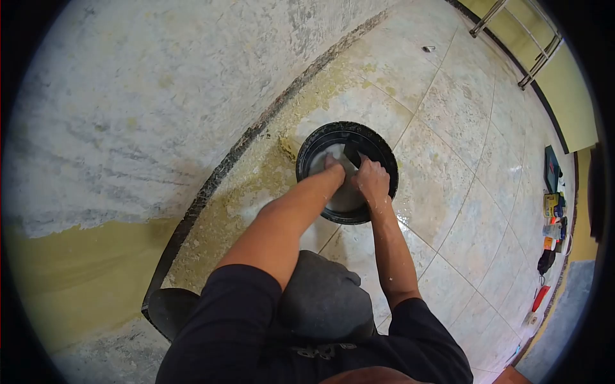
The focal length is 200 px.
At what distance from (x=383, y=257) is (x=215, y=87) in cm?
51.4

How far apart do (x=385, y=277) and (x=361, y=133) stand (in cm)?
34.4

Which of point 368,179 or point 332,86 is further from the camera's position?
point 332,86

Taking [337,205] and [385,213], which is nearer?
[385,213]

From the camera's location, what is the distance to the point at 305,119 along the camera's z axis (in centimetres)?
67.9

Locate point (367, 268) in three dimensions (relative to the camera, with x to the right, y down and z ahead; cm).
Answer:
(22.5, 26.6, 62.9)

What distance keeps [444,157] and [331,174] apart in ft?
1.878

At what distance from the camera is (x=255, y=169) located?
0.674 meters

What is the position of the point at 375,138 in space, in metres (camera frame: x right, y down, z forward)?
(0.174, -0.131, 0.441)

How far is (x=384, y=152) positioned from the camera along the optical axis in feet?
1.460

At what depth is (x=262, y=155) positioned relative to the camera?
0.678 metres

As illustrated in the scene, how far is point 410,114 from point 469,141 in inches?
12.98

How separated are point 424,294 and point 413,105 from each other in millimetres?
768

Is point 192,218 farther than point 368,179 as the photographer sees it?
Yes

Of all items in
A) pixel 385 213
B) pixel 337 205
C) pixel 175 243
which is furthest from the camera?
pixel 175 243

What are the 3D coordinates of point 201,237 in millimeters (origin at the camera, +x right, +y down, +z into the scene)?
(-394, 173, 671)

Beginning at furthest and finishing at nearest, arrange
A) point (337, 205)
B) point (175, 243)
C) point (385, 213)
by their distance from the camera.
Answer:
1. point (175, 243)
2. point (337, 205)
3. point (385, 213)

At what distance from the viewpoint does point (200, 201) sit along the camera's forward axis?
2.052ft

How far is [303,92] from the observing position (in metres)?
0.687

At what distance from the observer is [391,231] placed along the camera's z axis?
0.370 m

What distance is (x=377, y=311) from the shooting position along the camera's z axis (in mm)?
604

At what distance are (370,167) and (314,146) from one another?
15.0 centimetres

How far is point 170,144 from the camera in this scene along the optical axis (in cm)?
34.8
